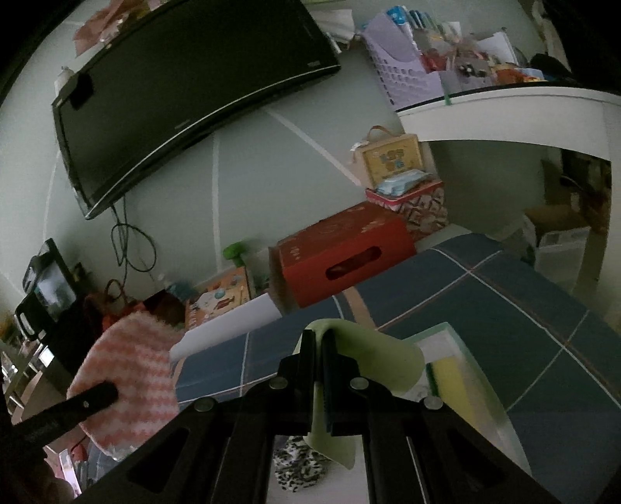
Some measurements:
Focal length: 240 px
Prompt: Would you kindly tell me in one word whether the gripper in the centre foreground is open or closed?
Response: Closed

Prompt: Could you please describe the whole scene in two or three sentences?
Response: The tilted view shows a dark blue surface with pale lines, holding a white tray with cleaning items, a red box and other household things. A large black screen hangs on the wall, and a purple basket full of items sits on a white shelf. Black gripper parts are in the foreground, and a pink and white striped cloth is on the left.

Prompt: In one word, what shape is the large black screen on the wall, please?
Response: Rectangular

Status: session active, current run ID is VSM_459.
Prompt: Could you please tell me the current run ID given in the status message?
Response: VSM_459

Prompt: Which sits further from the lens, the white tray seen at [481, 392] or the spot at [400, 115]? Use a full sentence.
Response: In this photo, of the spot at [400, 115] and the white tray seen at [481, 392], the more distant one is the spot at [400, 115].

